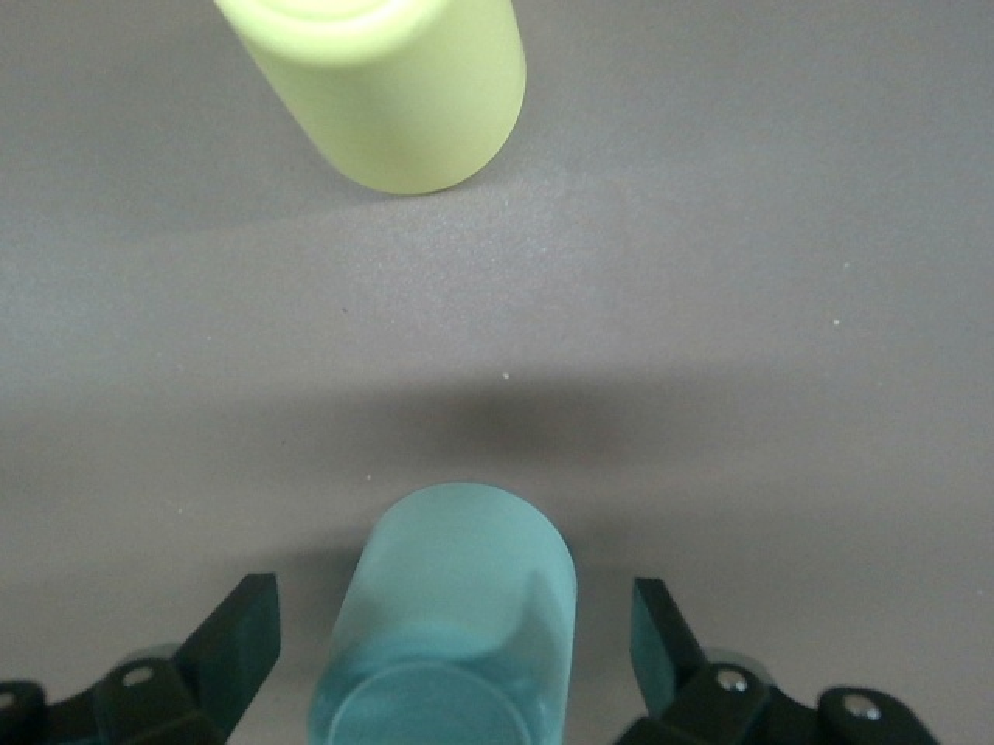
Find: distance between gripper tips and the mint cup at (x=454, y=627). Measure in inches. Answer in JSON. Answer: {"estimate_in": 1.3}
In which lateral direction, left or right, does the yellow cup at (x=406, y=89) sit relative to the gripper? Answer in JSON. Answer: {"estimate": "left"}
